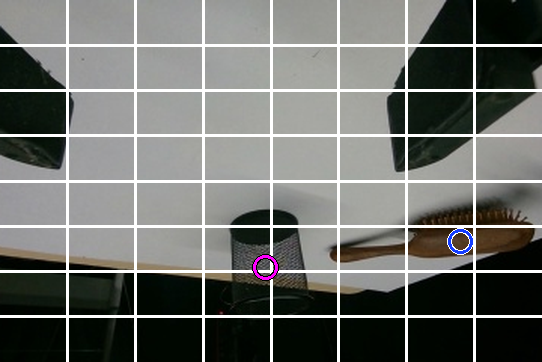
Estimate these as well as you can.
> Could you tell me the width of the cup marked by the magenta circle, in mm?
76 millimetres.
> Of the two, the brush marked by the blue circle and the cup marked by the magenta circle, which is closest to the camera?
The cup.
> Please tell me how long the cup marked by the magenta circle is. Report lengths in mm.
126 millimetres.
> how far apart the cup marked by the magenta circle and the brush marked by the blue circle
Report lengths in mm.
245 millimetres.
